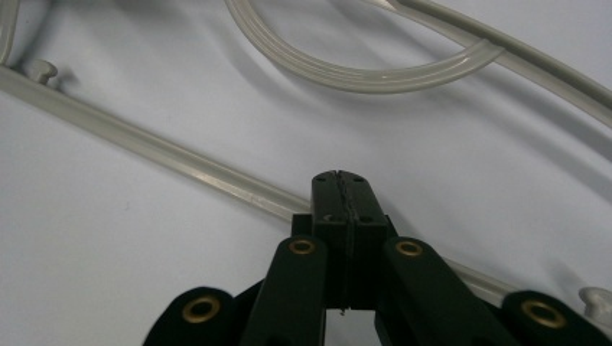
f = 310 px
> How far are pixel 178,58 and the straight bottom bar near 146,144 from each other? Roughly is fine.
5 centimetres
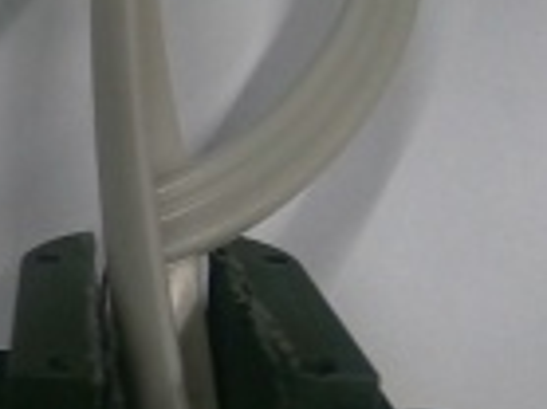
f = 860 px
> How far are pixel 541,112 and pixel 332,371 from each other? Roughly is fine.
8 centimetres
